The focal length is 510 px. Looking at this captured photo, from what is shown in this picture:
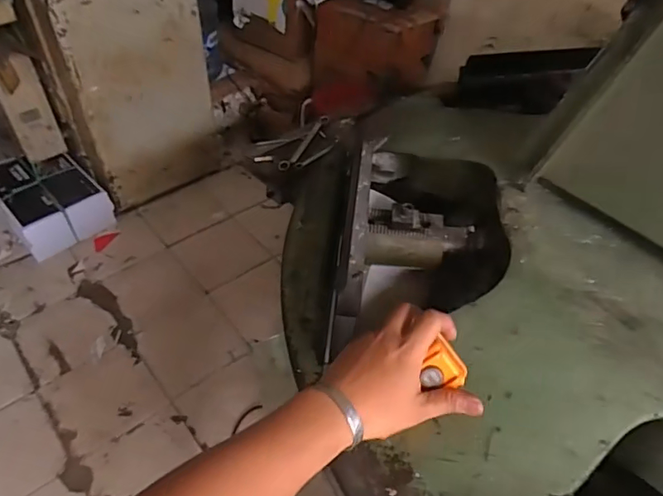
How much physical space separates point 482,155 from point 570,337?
31.8 cm

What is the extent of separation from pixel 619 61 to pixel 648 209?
0.197m

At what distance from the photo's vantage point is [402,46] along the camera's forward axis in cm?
171.7

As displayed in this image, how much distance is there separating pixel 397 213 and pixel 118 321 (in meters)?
1.213

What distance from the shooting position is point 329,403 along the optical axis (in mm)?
442

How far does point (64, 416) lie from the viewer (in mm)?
1407

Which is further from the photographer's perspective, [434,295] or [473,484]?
[434,295]

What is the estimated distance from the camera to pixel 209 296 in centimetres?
167.6

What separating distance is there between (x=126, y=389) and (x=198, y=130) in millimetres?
911

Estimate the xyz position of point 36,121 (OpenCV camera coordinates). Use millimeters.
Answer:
(-938, -401, 1623)

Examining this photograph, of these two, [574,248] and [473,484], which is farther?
[574,248]

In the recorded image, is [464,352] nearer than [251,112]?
Yes

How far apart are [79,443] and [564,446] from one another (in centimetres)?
128.0

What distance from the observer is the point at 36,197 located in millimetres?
1684

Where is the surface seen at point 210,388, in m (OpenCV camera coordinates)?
(-0.355, 0.414, 1.504)

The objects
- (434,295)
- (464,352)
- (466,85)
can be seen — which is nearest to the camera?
(464,352)

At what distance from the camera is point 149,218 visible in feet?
6.037

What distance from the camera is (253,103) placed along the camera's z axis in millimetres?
2061

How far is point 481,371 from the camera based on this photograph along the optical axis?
1.814 feet

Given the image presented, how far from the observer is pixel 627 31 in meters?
0.674

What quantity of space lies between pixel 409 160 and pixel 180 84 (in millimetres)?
1089

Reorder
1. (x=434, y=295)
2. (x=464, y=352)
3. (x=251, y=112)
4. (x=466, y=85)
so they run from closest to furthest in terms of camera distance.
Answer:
(x=464, y=352) < (x=434, y=295) < (x=466, y=85) < (x=251, y=112)

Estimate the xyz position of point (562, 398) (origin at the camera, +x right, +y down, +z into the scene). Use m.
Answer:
(0.235, 0.153, 0.524)
